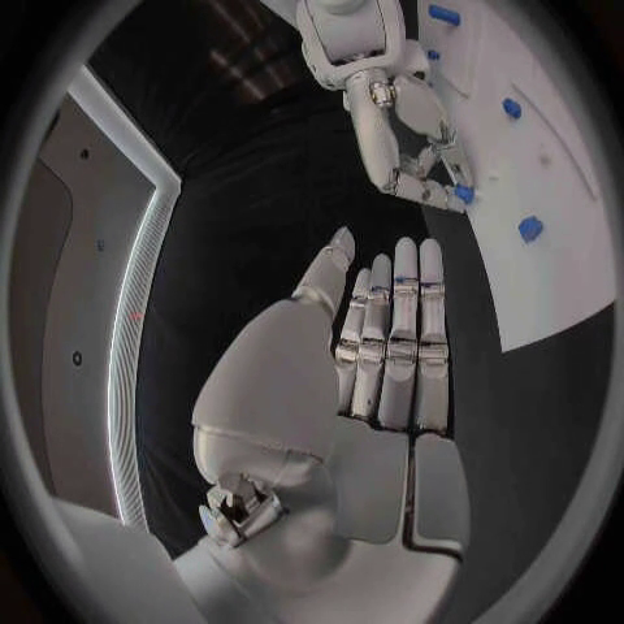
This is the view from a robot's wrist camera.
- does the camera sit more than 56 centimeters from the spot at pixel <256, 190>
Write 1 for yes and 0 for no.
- 1
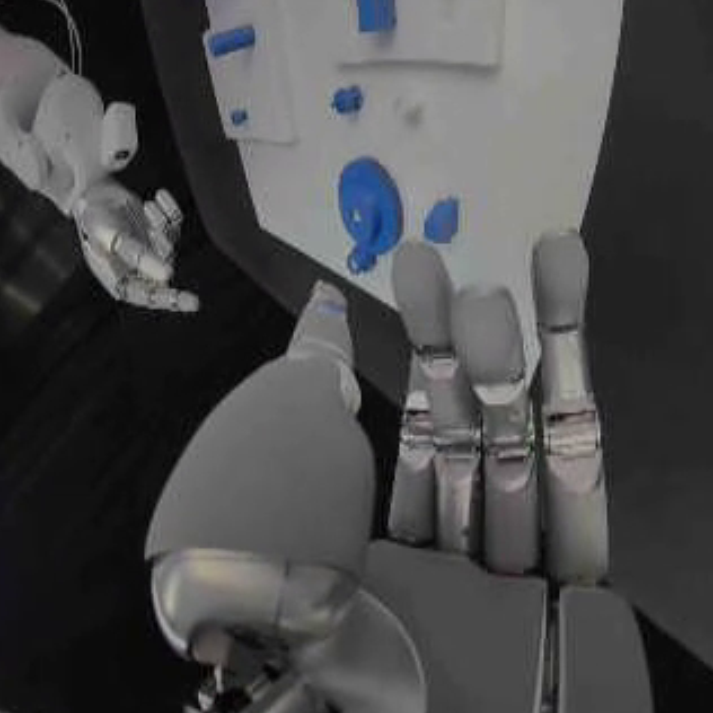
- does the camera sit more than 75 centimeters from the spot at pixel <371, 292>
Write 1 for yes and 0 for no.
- 0
